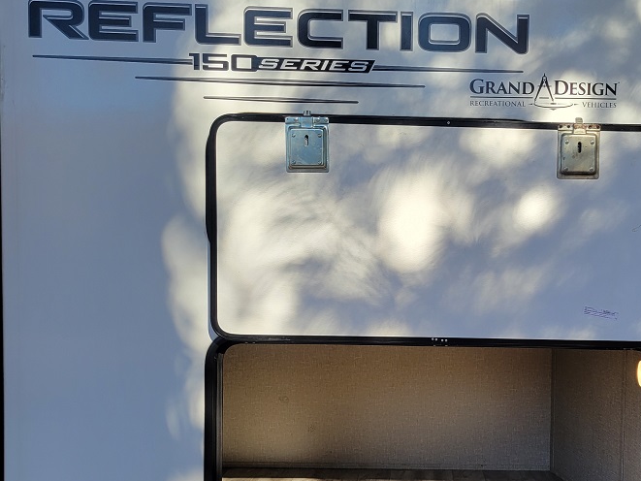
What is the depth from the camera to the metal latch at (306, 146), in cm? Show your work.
Opposite edges: (307, 114), (307, 171)
Physical span parallel to the image plane ~ 15.1 cm
Apparent span = 171 - 114 = 57 px
Focal length ~ 880 px
Distance = focal length * physical span / apparent span = 880 * 15.1 / 57 = 233.1 cm
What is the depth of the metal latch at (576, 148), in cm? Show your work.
Opposite edges: (578, 117), (578, 179)
Physical span parallel to the image plane ~ 16.3 cm
Apparent span = 179 - 117 = 62 px
Distance = focal length * physical span / apparent span = 880 * 16.3 / 62 = 231.4 cm
